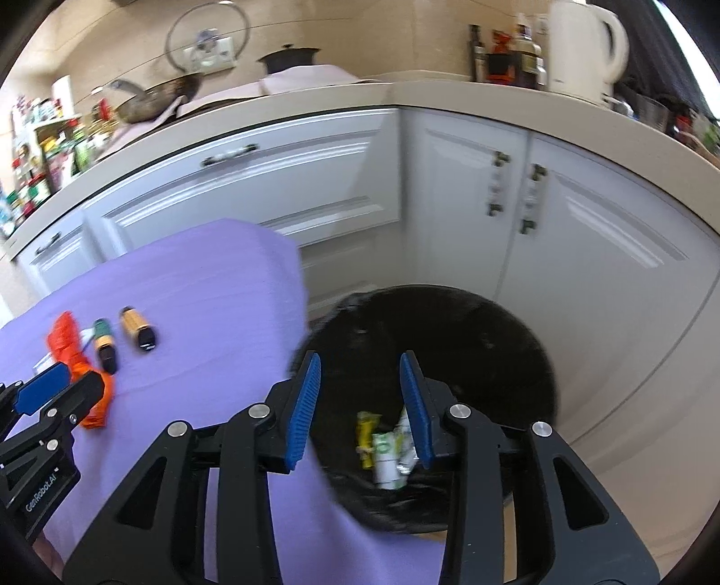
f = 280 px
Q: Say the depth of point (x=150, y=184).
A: It's roughly 16.7 inches from the lens.
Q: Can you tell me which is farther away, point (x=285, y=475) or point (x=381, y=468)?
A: It's point (x=381, y=468).
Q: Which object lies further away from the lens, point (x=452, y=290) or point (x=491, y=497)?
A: It would be point (x=452, y=290).
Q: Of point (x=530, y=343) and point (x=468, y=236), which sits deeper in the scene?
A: point (x=468, y=236)
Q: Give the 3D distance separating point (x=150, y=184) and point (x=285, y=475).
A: I get 23.5 inches.
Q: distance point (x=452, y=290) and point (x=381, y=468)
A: Around 9.8 inches.
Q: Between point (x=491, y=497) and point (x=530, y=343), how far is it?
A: About 10.3 inches, straight-line.
